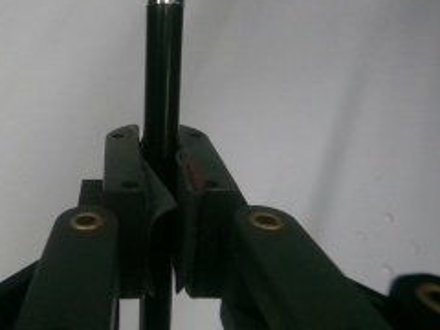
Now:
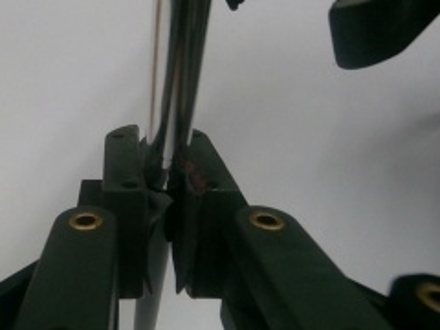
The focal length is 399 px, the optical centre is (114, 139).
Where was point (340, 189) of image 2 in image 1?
[408, 68]
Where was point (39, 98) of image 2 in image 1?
[32, 14]
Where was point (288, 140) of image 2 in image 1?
[337, 16]
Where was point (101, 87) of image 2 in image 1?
out of view
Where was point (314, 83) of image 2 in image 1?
out of view
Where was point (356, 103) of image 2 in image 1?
out of view
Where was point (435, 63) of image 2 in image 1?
out of view
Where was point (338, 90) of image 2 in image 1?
out of view
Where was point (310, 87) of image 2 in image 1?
out of view
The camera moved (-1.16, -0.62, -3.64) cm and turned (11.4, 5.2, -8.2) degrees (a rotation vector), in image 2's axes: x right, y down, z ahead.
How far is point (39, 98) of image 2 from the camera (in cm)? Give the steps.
In image 1: (32, 14)
Lens distortion: small
Without the rotation = (32, 14) rotated by (-11.4, -5.2, 8.2) degrees = (11, 83)
Shift in x = 11 - 39 = -28 px
Pixels from centre = 11 - 114 = -103 px
Depth = (focal length * move right - pixels from centre * move ahead) / shift = (399 * (-1.16) - (-103) * (-3.64)) / (-28) = (-462.84 - 374.92) / (-28) = -837.76 / (-28) = 29.9 cm
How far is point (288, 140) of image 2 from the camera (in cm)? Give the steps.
In image 1: (337, 16)
Lens distortion: small
Without the rotation = (337, 16) rotated by (-11.4, -5.2, 8.2) degrees = (294, 130)
Shift in y = 130 - 140 = -10 px
Pixels from centre = 130 - 139 = -9 px
Depth = (focal length * move down - pixels from centre * move ahead) / shift = (399 * (-0.62) - (-9) * (-3.64)) / (-10) = (-247.38 - 32.76) / (-10) = -280.14 / (-10) = 28.0 cm
